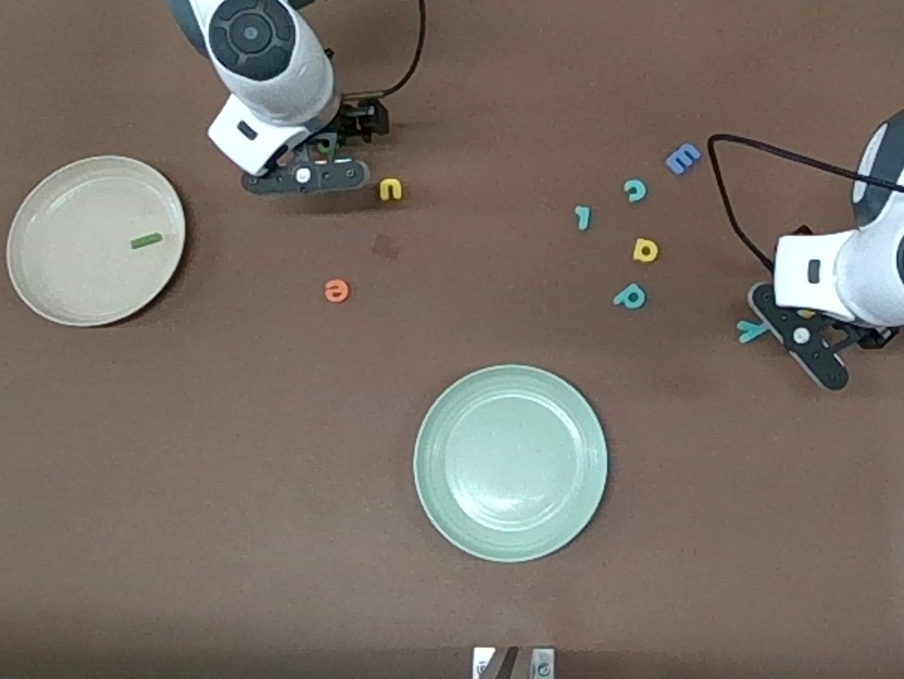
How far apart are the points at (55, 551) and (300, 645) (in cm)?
27.3
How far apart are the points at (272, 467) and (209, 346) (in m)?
0.154
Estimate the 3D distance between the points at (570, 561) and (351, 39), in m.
0.662
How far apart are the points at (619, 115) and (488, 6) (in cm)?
21.8
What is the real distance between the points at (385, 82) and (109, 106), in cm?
33.1
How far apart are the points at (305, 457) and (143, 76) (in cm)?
50.6
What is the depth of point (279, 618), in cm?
98.1
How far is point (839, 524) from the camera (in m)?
1.010
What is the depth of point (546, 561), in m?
0.994
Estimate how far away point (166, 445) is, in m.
1.038
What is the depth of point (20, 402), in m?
1.051
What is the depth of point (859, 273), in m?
0.770
